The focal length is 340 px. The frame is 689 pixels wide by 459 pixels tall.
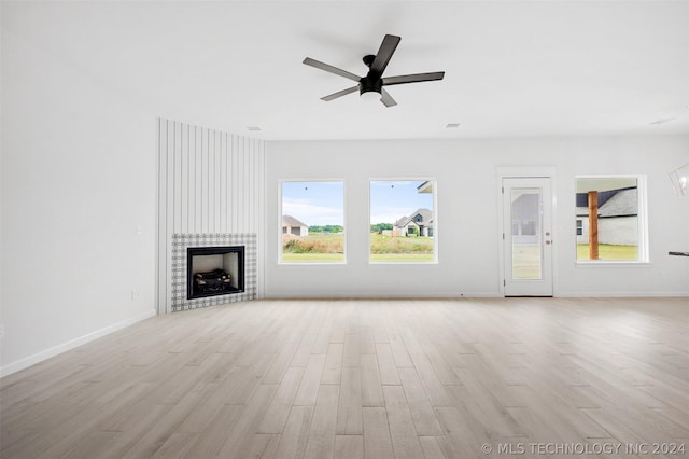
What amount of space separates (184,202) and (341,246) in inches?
105

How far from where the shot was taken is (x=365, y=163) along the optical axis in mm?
6125

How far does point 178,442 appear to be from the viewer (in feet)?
5.91

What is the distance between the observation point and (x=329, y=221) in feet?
20.5

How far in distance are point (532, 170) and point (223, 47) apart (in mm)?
5269

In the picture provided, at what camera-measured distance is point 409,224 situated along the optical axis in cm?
622

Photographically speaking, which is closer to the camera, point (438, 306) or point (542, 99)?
point (542, 99)

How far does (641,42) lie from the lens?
3.05 m

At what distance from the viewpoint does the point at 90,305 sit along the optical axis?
365cm

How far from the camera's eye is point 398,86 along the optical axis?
12.9 feet

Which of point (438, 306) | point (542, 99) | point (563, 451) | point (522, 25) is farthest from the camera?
point (438, 306)

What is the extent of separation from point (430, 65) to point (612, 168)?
4604 mm

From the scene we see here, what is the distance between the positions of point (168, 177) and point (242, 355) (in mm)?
3074

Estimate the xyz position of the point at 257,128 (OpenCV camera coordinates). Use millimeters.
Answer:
(-1363, -1583, 5391)

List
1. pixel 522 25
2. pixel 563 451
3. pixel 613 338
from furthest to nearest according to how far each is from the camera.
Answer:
pixel 613 338
pixel 522 25
pixel 563 451

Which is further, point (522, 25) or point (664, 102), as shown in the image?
point (664, 102)

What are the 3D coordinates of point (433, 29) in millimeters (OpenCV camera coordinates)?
(742, -1667, 2861)

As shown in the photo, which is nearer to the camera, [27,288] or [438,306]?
[27,288]

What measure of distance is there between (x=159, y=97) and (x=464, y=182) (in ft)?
15.8

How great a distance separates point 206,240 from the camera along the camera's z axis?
535 centimetres

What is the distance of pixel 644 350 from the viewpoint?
320 cm

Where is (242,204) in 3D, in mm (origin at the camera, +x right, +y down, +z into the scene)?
(-1720, -428, 5793)

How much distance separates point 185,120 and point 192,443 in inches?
174
